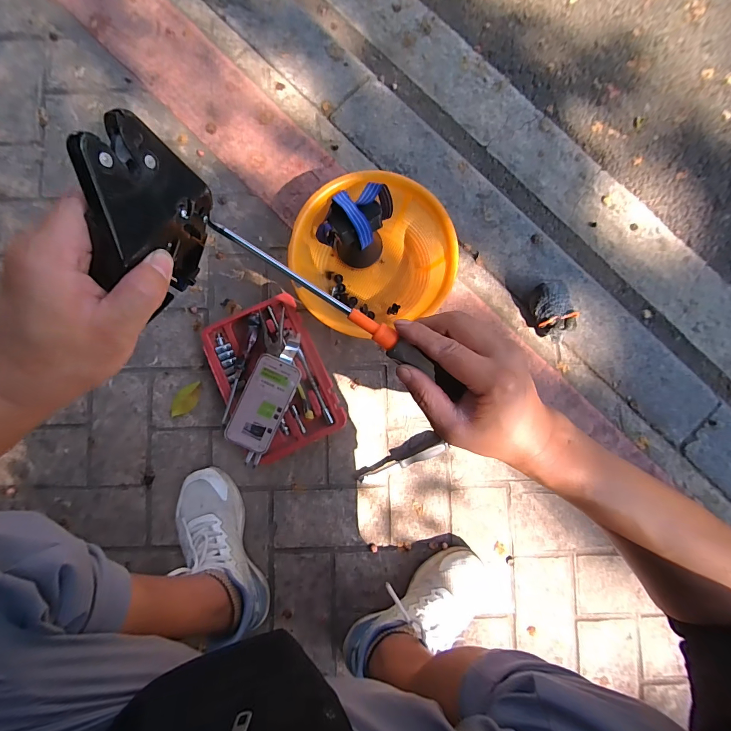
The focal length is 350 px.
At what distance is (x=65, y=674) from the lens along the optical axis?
271mm

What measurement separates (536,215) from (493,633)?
83.8 centimetres

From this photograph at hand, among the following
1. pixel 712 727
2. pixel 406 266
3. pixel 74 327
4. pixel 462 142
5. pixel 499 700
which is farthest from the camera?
pixel 462 142

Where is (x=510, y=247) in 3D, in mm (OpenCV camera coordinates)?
(282, -229, 680)

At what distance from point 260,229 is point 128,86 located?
39.6 centimetres

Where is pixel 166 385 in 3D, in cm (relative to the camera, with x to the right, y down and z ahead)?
(-35.9, 3.7, 63.4)

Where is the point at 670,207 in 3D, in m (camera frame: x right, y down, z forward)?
(0.687, -0.355, 0.790)

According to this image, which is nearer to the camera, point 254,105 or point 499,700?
point 499,700

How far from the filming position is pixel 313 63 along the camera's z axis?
2.323 ft

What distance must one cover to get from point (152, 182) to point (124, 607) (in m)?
0.38

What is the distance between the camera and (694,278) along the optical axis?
0.78 meters

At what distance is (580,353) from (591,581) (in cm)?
42.0

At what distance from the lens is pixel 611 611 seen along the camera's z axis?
0.64 m

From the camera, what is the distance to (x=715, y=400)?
68.9 cm

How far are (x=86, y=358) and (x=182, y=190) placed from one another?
0.369 feet

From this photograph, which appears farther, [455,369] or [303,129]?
[303,129]

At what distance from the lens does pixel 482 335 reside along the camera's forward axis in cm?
25.6

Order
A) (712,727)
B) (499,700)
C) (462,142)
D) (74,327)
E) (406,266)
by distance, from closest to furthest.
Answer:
(74,327), (712,727), (499,700), (406,266), (462,142)

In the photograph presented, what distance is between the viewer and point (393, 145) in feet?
2.27

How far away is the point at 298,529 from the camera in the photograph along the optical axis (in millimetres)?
625

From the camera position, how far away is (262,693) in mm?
289

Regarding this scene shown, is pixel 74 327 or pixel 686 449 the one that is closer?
pixel 74 327

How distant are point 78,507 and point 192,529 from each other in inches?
9.91
